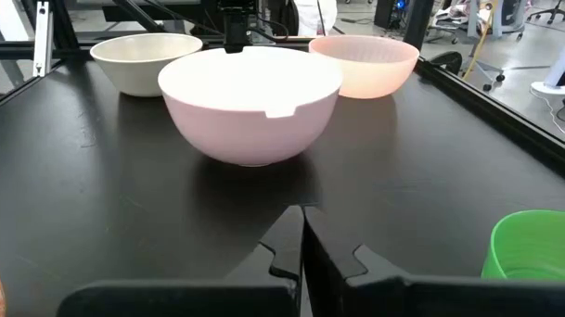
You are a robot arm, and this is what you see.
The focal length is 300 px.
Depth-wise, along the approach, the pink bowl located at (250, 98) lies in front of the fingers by 30.2 cm.
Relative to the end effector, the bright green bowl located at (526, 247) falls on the right.
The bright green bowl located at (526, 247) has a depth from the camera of 20.9 cm.
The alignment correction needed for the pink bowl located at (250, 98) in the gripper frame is 3.4 cm left and 0.3 cm up.
